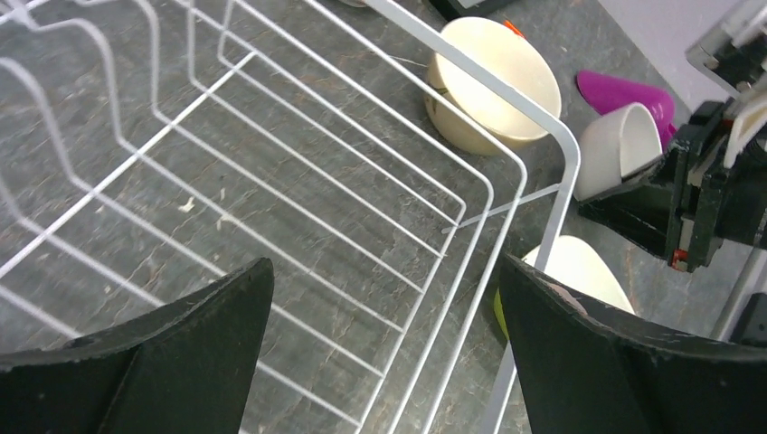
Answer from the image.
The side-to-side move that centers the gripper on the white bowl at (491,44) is 9.2 centimeters right.
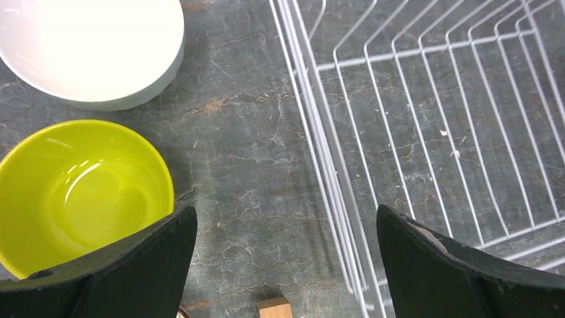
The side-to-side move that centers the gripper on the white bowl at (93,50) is 13.8 centimeters left.
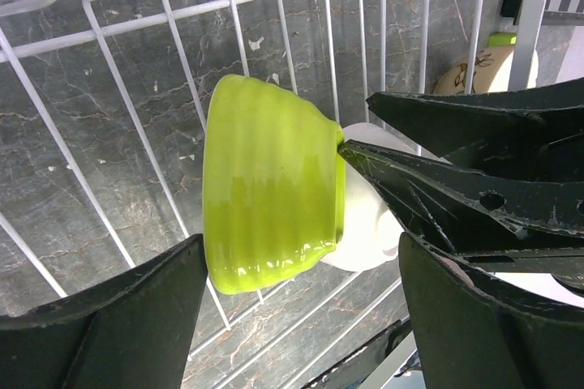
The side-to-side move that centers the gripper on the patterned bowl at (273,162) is 1.1 centimeters left.
